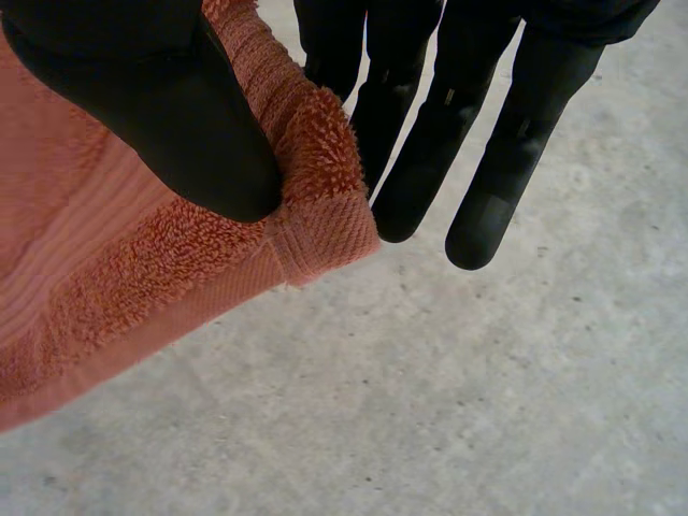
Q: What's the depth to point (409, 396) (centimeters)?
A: It's about 59.8 centimeters away.
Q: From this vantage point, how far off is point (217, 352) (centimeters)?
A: Estimated at 53.7 centimeters.
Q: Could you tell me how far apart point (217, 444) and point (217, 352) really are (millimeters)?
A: About 117 millimeters, straight-line.
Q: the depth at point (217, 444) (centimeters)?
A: Point (217, 444) sits about 53.3 centimeters away.
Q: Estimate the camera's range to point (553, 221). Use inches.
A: Its depth is about 25.9 inches.
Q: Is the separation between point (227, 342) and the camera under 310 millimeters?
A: no
